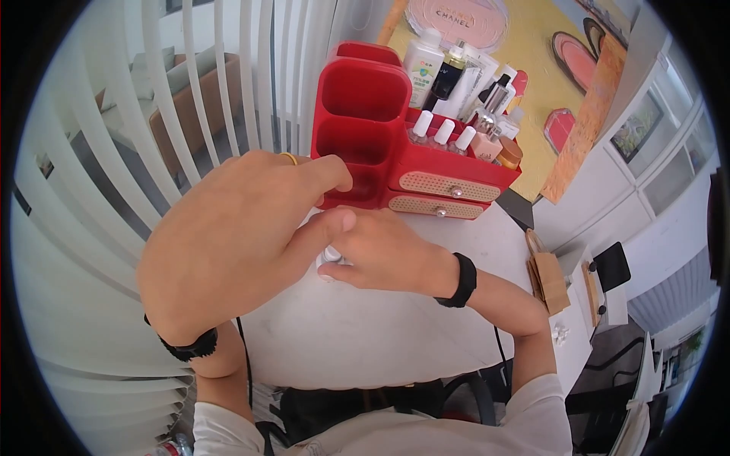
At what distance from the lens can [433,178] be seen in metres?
0.35

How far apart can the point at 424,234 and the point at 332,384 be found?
0.31 m

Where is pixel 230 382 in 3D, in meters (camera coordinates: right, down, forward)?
(-0.162, 0.180, 0.190)

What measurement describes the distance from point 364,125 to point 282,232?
0.849 ft

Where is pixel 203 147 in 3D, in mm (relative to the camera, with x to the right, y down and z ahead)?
(-389, -186, 421)

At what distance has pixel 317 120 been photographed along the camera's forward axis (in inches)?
11.70

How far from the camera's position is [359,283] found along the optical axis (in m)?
0.24

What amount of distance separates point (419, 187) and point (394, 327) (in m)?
0.22

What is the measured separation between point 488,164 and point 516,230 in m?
0.29

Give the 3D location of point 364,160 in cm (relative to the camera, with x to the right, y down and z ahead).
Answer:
(-0.9, -11.8, 40.4)

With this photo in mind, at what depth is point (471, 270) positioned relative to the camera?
24.3 cm

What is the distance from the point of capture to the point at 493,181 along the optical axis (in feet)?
1.16

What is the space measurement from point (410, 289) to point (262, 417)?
0.99m

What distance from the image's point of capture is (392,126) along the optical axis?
1.019 ft

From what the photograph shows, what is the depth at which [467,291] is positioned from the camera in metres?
0.23

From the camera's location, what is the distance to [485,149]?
31.4cm

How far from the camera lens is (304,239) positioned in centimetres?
12.5
